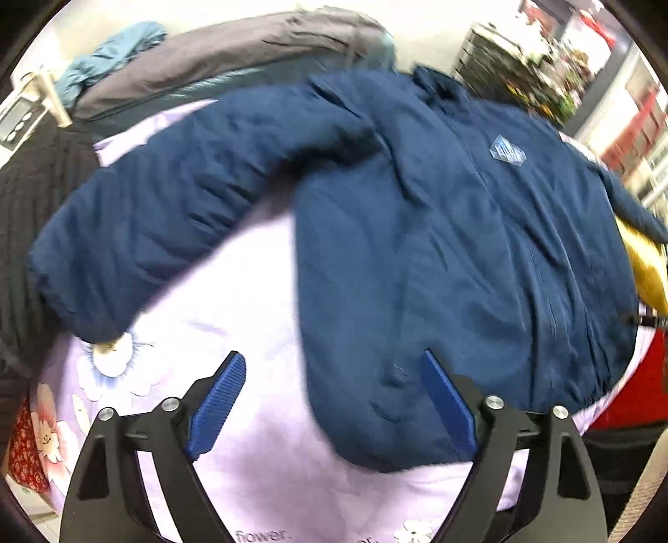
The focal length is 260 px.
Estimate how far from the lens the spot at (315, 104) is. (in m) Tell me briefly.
It's 0.221 meters away.
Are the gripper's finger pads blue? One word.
Yes
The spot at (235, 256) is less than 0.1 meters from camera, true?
No
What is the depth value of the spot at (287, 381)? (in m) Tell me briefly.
The depth is 0.196 meters.
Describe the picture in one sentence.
A navy blue jacket lies spread out on a lavender floral sheet, with two black gripper fingers with blue pads in front of it and other fabrics around it.
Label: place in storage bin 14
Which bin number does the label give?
Bin 14
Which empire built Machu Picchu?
Machu Picchu was built by the Inca Empire.
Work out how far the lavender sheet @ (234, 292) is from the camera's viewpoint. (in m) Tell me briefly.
It's 0.220 meters away.
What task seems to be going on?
A gripper seems to be about to fold or pick up a jacket laid on a sheet.
